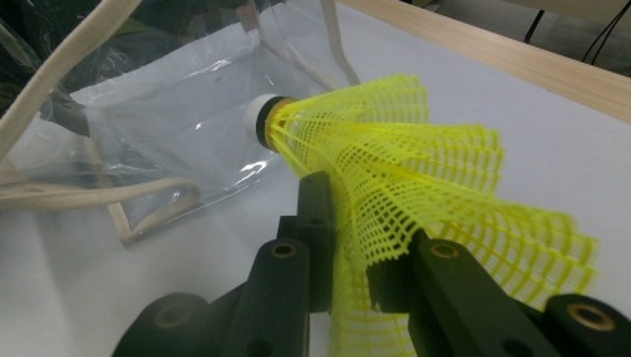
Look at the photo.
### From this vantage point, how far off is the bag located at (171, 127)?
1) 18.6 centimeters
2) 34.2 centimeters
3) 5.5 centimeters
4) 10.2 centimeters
2)

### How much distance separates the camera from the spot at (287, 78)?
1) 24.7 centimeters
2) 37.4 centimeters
2)

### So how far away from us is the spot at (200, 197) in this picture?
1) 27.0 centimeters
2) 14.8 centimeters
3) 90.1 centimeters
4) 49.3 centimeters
1)

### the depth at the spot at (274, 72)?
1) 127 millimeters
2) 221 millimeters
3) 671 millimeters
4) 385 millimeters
4)

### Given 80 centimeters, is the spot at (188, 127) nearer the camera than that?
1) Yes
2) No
1)

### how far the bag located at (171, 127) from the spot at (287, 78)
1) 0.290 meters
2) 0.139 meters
2)

